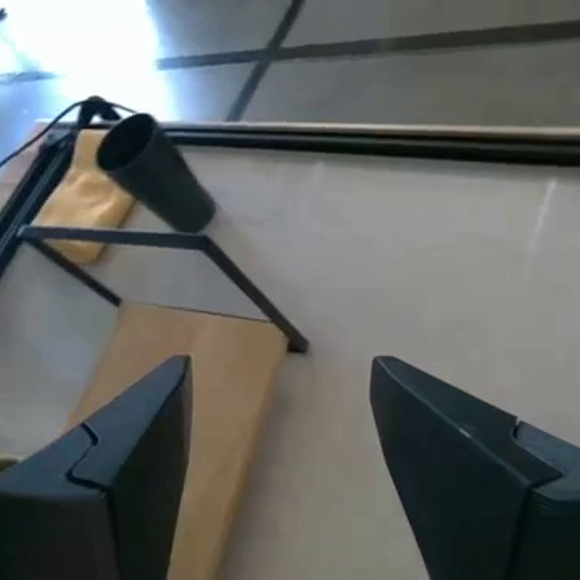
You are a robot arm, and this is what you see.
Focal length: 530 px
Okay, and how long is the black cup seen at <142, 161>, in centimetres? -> 14.3 cm.
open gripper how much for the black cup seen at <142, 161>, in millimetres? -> 63 mm.
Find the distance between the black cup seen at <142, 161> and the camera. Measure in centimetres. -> 50.7 cm.
